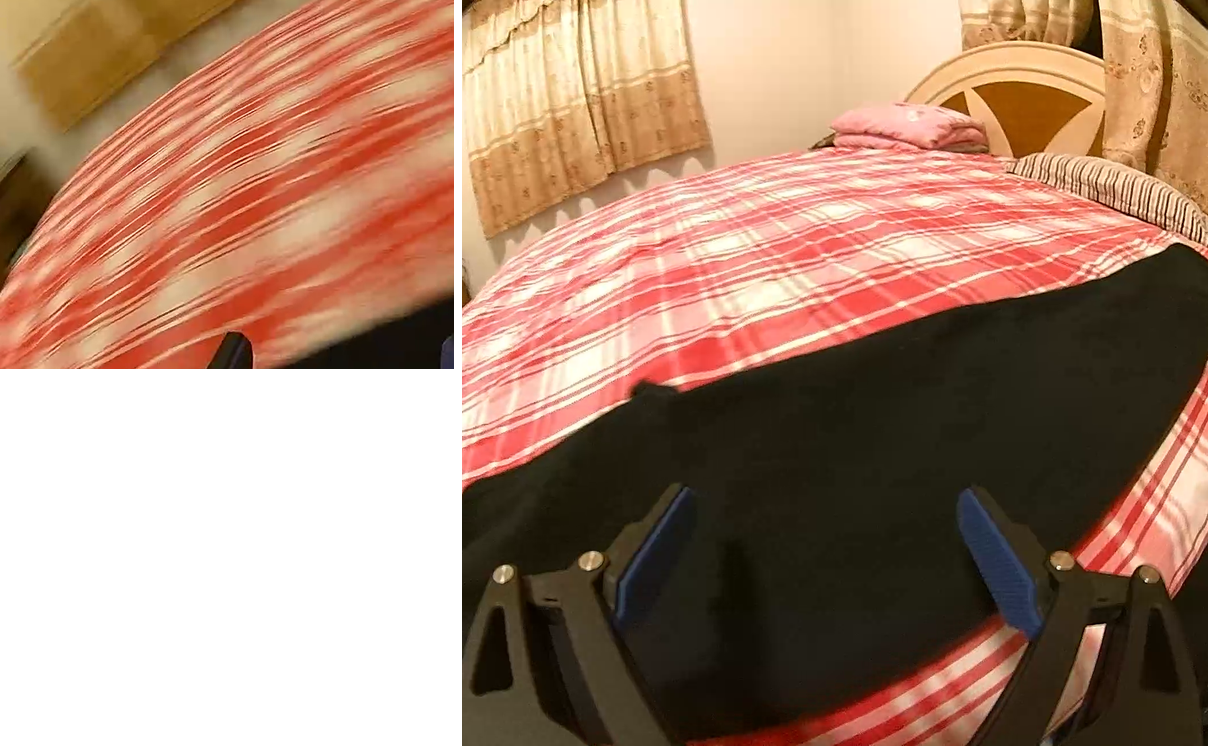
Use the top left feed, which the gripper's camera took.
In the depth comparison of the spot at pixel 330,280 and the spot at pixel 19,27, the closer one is the spot at pixel 330,280.
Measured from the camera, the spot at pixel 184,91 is 1.4 meters away.
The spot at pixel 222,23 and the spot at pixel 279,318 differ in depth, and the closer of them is the spot at pixel 279,318.
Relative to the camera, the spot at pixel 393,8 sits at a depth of 0.8 meters.
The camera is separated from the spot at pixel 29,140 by 2.7 meters.
